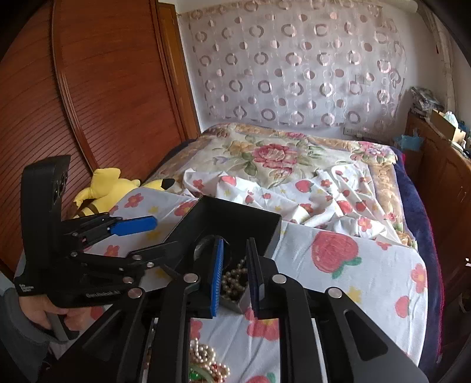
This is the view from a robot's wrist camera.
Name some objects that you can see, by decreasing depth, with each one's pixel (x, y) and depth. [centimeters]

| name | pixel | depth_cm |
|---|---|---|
| floral bedspread | [270, 159] | 94.1 |
| yellow plush toy | [106, 188] | 57.9 |
| pearl necklace | [234, 282] | 21.1 |

